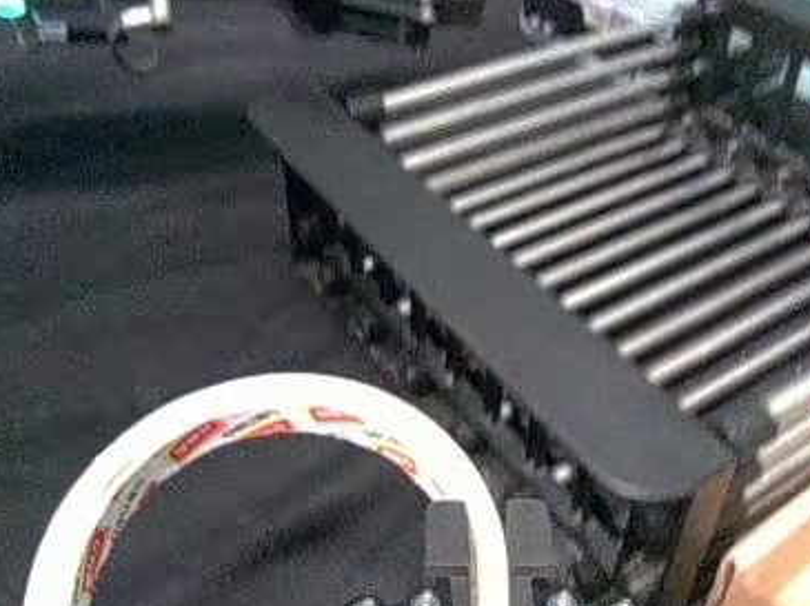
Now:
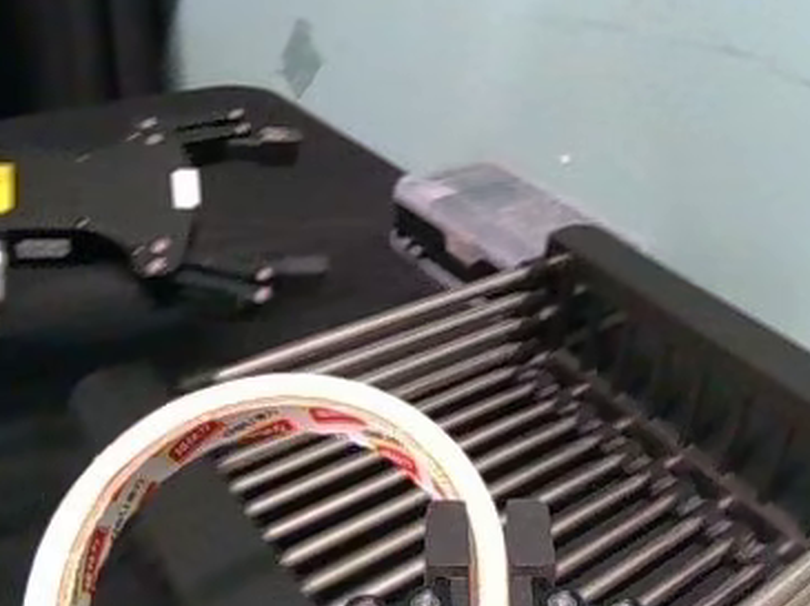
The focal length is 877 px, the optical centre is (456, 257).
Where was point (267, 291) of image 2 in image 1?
[430, 14]
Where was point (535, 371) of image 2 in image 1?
[685, 131]
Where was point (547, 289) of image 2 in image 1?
[699, 39]
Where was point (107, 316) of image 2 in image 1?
[245, 95]
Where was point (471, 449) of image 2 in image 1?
[626, 197]
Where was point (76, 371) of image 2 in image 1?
[223, 140]
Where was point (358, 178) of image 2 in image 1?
out of view
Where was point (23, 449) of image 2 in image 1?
[183, 204]
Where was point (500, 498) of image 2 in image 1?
[660, 238]
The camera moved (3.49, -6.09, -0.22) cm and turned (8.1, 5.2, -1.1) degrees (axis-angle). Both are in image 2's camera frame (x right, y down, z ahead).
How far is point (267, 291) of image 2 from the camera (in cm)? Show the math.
Same point in image 1: (430, 14)
Lens distortion: small
Without the rotation = (430, 14) rotated by (-8.1, -5.2, 1.1) degrees = (355, 141)
Parallax in y = 141 - 291 = -150 px
Pixels from centre = 141 - 257 = -116 px
Depth = (focal length * move down - pixels from centre * move ahead) / parallax = (877 * (-6.09) - (-116) * (-0.22)) / (-150) = (-5340.93 - 25.52) / (-150) = -5366.45 / (-150) = 35.8 cm
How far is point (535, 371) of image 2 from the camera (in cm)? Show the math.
Same point in image 1: (685, 131)
Lens distortion: small
Without the rotation = (685, 131) rotated by (-8.1, -5.2, 1.1) degrees = (601, 261)
Parallax in y = 261 - 371 = -110 px
Pixels from centre = 261 - 257 = 4 px
Depth = (focal length * move down - pixels from centre * move ahead) / parallax = (877 * (-6.09) - 4 * (-0.22)) / (-110) = (-5340.93 - (-0.88)) / (-110) = -5340.05 / (-110) = 48.5 cm
